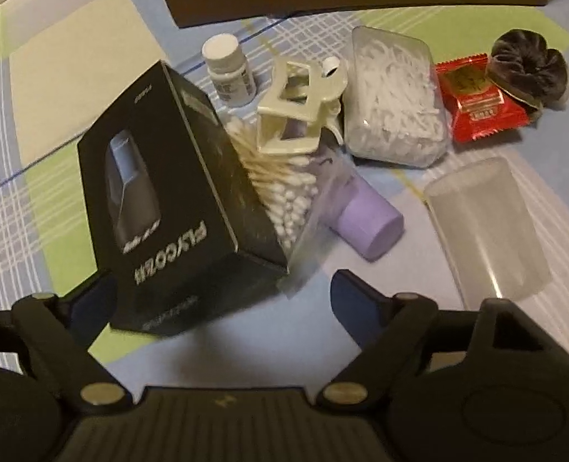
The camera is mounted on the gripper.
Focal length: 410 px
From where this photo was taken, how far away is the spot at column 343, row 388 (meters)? ~0.068 m
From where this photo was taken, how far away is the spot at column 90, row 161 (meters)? ~0.210 m
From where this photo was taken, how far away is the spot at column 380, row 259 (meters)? ~0.221 m
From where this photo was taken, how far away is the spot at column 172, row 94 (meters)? ~0.188 m
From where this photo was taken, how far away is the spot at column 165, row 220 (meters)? ~0.174 m
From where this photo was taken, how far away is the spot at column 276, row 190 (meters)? ~0.201 m
